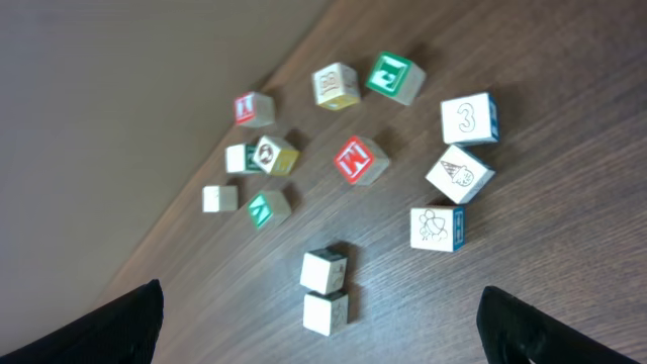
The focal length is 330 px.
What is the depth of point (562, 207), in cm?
21.2
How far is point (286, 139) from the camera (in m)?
0.364
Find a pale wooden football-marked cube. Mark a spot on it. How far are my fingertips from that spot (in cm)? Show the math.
Where the fingertips would meet: pixel (319, 301), depth ≈ 9.5 cm
Pale wooden football-marked cube: pixel (459, 175), depth ≈ 22.6 cm
Ahead = object depth − fingertip depth = 22.6 − 9.5 = 13.1 cm
Right of the fingertips ≈ 9.6 cm
Down from the fingertips ≈ -3.9 cm
Distance = √(ahead² + right² + down²) = √(13.1² + 9.6² + (-3.9)²) = 16.7 cm
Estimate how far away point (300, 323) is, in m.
0.345
